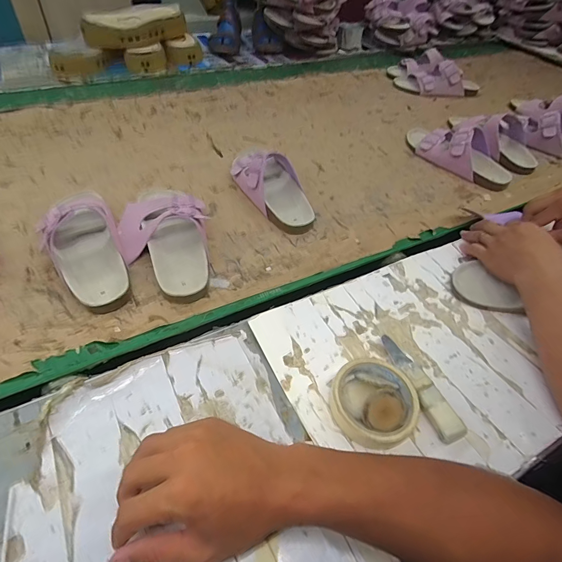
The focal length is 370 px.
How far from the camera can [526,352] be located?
478mm

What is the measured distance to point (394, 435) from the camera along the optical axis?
0.371m

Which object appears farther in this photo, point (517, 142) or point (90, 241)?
point (517, 142)

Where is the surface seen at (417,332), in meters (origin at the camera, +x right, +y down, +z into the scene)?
(0.180, 0.068, 0.485)

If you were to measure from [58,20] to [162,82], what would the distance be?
42.4 cm

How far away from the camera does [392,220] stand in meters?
0.639

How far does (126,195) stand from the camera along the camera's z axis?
2.031ft

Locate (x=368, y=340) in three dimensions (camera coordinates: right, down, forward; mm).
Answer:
(111, 76, 469)

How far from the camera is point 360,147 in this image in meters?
0.807

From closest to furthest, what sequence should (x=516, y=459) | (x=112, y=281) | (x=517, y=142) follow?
1. (x=516, y=459)
2. (x=112, y=281)
3. (x=517, y=142)

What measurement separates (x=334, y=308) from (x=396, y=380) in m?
0.126

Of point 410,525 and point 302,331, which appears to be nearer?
point 410,525

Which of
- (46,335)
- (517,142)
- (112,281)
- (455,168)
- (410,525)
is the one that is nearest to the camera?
(410,525)

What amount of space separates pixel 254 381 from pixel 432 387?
201 millimetres

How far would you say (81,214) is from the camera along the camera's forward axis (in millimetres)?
562

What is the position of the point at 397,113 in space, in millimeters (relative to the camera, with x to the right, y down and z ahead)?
(302, -433, 948)

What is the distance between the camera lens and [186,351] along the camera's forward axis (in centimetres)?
42.5

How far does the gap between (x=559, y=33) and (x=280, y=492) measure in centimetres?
195.7

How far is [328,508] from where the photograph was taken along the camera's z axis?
0.937 ft

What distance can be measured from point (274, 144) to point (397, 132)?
1.022ft

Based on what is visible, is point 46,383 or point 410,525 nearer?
point 410,525

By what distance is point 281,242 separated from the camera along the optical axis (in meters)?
0.580

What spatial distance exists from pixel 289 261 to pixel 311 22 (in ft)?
3.040
